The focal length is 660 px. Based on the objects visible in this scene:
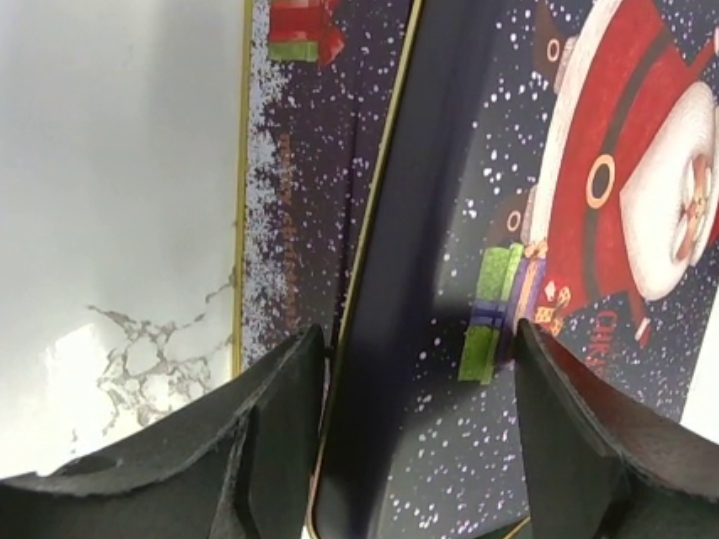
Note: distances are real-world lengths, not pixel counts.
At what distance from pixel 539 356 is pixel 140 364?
0.335 ft

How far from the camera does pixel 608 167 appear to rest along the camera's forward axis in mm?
156

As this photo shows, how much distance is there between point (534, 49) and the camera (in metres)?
0.126

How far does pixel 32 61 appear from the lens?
138 millimetres

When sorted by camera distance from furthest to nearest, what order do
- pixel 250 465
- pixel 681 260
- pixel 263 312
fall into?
1. pixel 681 260
2. pixel 263 312
3. pixel 250 465

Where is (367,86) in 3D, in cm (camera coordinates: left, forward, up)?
(-0.2, 13.3, 3.7)

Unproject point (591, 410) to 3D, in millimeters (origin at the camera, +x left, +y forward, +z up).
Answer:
(-34, 93, -20)

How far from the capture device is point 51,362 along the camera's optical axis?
0.512ft

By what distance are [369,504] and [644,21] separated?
0.414 ft

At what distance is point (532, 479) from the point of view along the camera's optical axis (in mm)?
123

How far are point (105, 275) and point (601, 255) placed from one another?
12.1cm

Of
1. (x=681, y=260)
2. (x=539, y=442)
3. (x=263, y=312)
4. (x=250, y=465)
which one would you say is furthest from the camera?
(x=681, y=260)

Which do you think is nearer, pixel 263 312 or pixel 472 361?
pixel 472 361

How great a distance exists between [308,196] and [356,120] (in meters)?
0.023

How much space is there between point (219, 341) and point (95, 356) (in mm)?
33

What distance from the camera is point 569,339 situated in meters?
0.165

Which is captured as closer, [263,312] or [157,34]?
[157,34]

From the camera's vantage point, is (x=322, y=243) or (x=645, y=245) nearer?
(x=322, y=243)

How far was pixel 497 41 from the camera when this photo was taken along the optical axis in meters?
0.119

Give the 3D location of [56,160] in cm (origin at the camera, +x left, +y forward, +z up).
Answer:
(6.4, 14.6, 2.3)

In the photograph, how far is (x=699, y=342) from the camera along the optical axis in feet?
0.761

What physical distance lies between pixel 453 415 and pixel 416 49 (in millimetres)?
75

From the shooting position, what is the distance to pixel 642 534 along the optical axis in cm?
6.2
